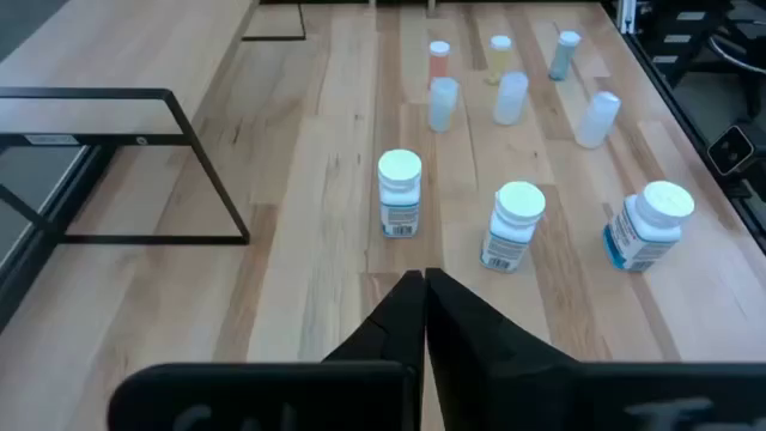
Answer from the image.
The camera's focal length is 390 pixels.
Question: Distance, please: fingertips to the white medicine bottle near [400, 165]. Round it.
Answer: 25 cm

